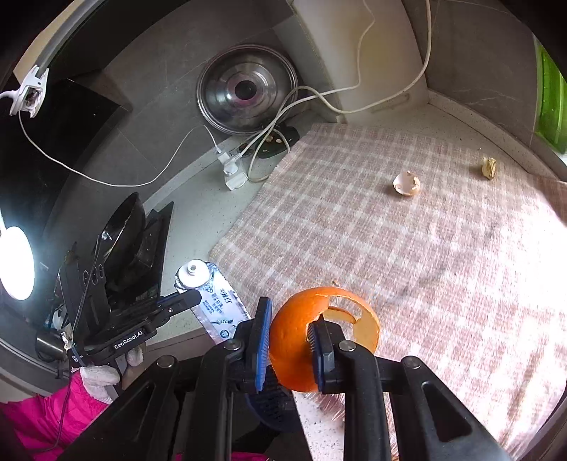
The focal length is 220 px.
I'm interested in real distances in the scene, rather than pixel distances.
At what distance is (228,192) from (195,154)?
0.272 meters

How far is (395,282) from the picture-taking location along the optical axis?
25.3 centimetres

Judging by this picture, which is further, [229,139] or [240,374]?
[229,139]

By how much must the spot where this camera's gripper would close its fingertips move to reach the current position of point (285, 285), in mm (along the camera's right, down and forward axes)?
(-2, 22, 195)

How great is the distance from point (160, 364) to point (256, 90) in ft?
2.173

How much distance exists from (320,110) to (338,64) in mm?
199

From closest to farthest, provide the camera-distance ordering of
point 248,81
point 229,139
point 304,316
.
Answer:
point 304,316, point 248,81, point 229,139

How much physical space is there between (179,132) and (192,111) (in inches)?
3.22

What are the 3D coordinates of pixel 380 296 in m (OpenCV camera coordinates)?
(0.117, 0.064, 0.252)

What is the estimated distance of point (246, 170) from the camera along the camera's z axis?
558 mm

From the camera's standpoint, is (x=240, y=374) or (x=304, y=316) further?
(x=304, y=316)

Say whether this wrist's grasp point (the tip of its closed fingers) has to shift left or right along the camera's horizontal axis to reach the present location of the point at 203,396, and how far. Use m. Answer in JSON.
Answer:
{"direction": "left", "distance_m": 0.025}

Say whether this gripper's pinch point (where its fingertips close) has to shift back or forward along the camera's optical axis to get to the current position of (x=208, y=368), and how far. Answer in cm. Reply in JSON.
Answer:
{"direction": "back", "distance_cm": 6.6}

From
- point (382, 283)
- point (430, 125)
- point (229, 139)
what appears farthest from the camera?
point (229, 139)

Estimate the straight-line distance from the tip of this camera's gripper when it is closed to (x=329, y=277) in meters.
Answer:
0.182

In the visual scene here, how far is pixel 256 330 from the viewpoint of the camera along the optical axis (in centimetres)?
8.8

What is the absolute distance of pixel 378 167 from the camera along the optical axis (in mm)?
362

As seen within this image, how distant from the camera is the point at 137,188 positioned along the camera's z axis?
2.229 ft

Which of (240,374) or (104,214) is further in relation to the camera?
(104,214)

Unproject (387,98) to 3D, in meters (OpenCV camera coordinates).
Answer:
(0.247, -0.361, 0.403)

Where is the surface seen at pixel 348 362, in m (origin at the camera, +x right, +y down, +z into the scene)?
(0.023, 0.042, 0.069)

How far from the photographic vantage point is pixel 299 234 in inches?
14.35

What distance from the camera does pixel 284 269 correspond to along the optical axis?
34.1cm

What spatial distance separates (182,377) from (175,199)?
736 mm

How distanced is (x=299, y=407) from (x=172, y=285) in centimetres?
37.9

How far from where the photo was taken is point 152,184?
691 millimetres

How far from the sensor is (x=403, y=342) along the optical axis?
0.205m
